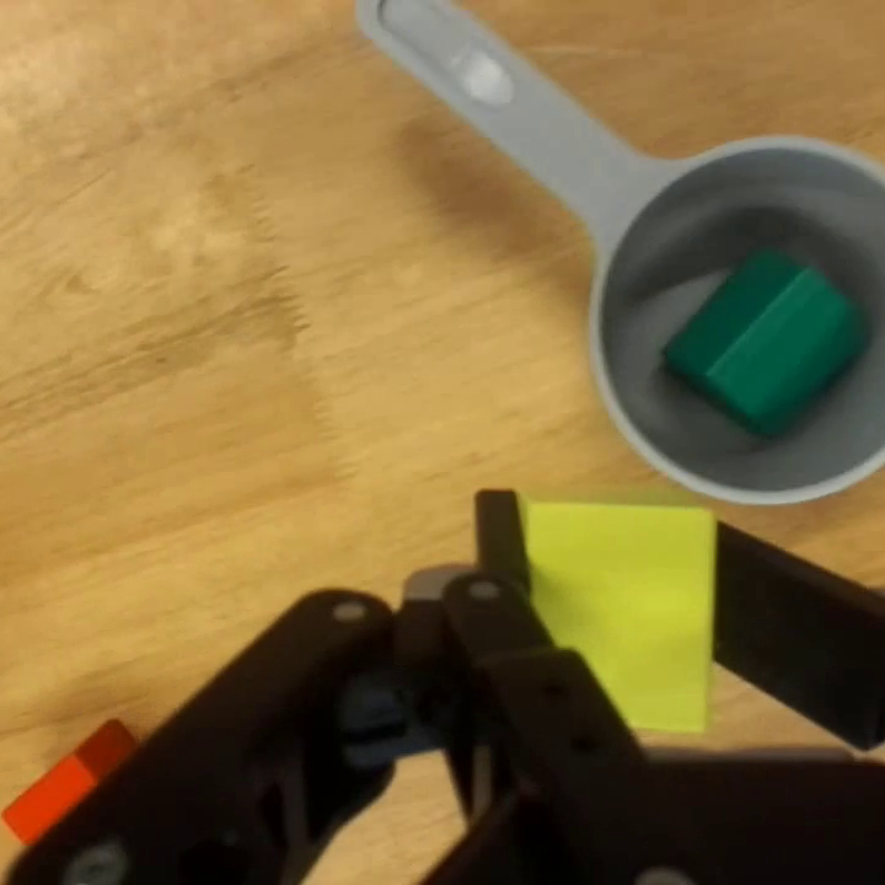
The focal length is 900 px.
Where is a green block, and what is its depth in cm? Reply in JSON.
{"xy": [765, 344], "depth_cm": 23.8}
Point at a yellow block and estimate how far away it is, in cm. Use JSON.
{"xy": [622, 610], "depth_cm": 15.0}
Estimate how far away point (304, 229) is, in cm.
27.9
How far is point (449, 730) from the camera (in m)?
0.118
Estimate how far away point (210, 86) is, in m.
0.278
